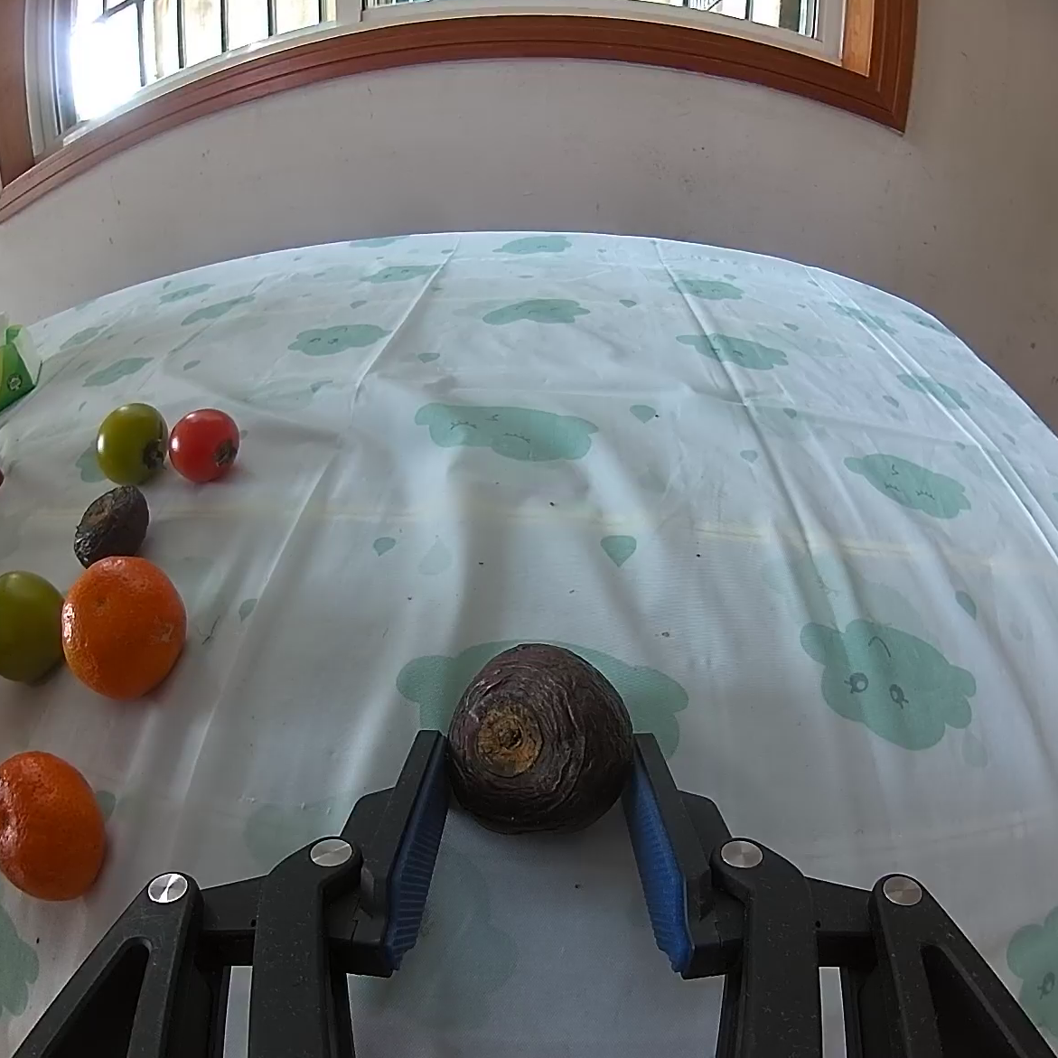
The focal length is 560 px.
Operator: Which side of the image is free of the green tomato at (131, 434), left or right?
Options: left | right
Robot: right
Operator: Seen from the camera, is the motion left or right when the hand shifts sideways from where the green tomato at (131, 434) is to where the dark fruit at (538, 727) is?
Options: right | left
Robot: right
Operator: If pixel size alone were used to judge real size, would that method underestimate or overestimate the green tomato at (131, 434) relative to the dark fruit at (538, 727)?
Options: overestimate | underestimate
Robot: underestimate
